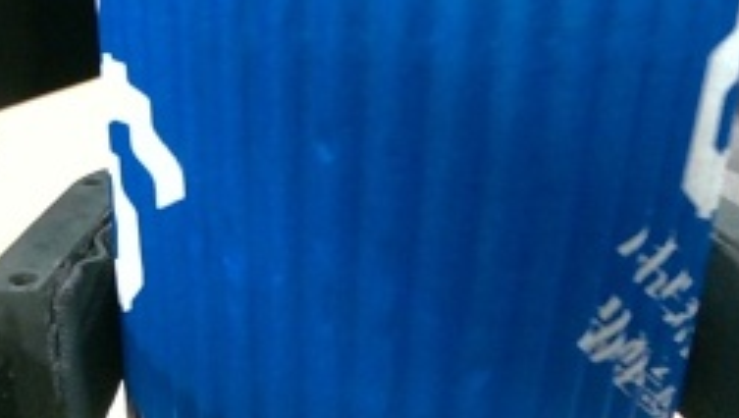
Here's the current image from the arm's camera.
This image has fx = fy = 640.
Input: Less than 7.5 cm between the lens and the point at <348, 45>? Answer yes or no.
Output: Yes.
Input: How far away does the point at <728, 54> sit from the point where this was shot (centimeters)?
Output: 5.5 cm.
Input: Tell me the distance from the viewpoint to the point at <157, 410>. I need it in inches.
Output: 2.6 in.
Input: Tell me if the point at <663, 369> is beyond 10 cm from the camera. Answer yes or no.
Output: No.
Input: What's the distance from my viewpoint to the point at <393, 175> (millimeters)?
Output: 48 mm.
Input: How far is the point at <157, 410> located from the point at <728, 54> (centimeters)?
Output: 6.3 cm.
